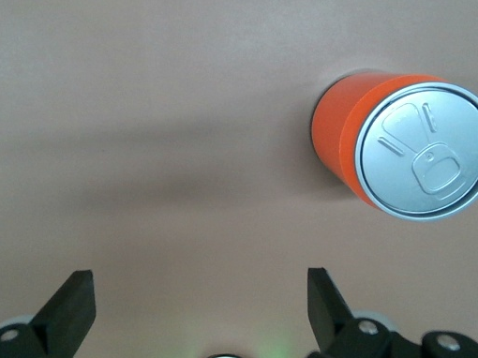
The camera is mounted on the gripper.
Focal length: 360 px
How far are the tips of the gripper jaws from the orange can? 0.340 metres.
